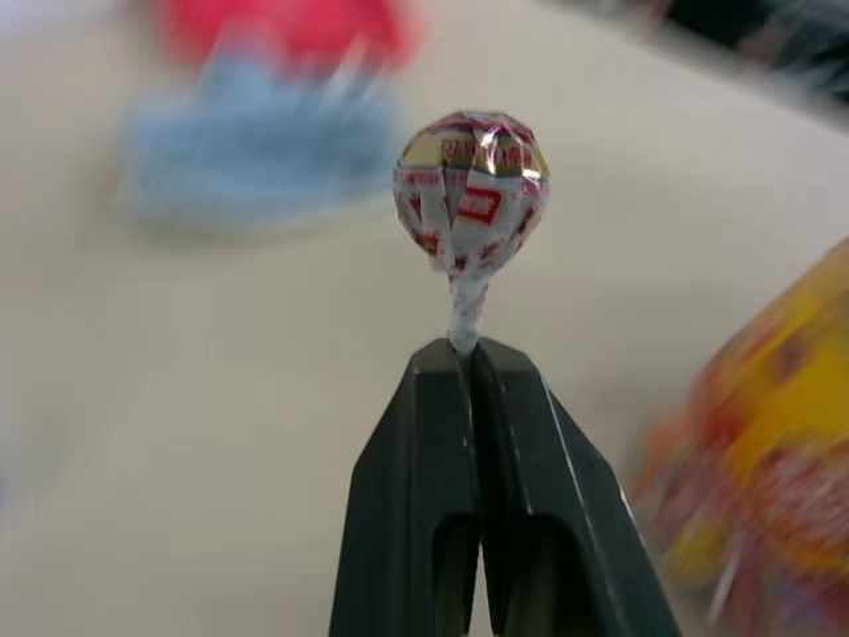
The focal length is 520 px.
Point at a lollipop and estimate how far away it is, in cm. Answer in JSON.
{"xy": [472, 171], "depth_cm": 8.5}
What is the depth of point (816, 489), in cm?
16.4
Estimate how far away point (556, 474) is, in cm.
6.2
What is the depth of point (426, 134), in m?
0.089
